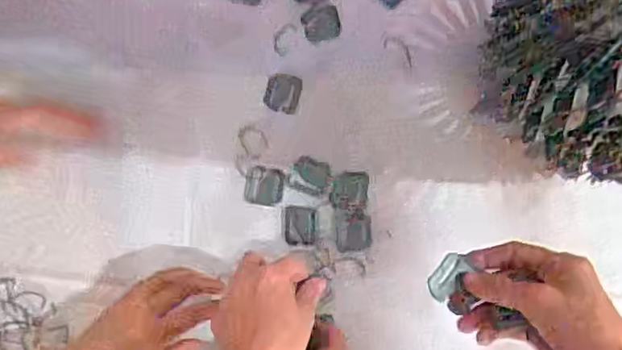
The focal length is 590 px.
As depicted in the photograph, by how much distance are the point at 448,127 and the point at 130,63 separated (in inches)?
12.87

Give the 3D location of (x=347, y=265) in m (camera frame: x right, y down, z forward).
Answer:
(0.037, 0.091, 0.597)

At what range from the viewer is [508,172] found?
599 millimetres

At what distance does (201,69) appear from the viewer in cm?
61.1

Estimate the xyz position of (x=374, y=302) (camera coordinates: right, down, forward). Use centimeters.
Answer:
(6.3, 12.7, 59.5)

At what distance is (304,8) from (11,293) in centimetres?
41.7

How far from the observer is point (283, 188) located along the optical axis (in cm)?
60.6

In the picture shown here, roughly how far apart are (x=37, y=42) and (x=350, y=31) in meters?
0.315

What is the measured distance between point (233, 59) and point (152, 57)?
3.20 inches

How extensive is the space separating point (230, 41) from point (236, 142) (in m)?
0.105

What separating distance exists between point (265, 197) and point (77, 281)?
0.670 feet

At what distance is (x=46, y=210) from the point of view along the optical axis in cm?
59.7

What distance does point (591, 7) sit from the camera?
0.437 m

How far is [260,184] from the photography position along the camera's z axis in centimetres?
60.8

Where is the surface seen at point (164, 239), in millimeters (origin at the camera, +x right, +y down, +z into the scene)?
(-147, 64, 596)

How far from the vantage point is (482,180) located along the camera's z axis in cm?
60.1

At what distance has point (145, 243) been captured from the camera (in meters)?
0.594

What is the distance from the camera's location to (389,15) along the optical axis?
0.620 m
